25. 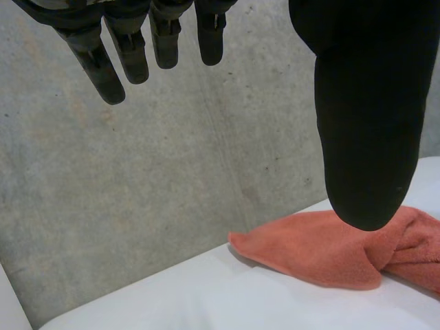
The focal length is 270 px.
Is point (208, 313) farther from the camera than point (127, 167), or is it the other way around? point (127, 167)
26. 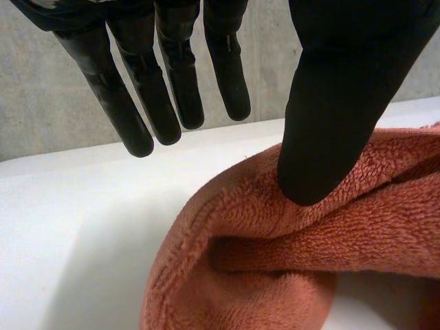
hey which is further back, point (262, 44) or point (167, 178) point (262, 44)
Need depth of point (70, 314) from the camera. 148 mm
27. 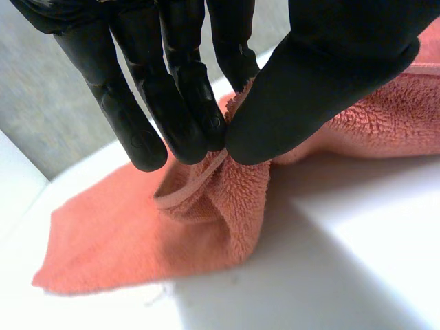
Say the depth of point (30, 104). 603 mm
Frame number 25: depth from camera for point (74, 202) 630 mm
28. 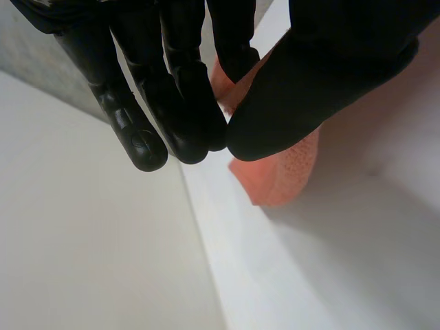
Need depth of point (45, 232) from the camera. 325 mm
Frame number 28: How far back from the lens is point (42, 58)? 623 mm
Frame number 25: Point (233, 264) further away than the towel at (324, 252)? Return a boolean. true
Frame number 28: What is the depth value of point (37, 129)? 497 mm
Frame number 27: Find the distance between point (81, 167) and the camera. 614 mm
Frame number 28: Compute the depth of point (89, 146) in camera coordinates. 561 mm
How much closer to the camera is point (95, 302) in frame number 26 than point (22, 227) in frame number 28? 158 mm
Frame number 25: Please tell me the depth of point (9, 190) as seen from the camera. 593 mm
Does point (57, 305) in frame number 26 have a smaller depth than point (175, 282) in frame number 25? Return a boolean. true
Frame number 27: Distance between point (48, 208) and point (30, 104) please 286 mm
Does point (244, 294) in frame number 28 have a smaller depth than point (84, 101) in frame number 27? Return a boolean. true
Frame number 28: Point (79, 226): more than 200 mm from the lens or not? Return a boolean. true
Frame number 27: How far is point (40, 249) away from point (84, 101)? 406 mm
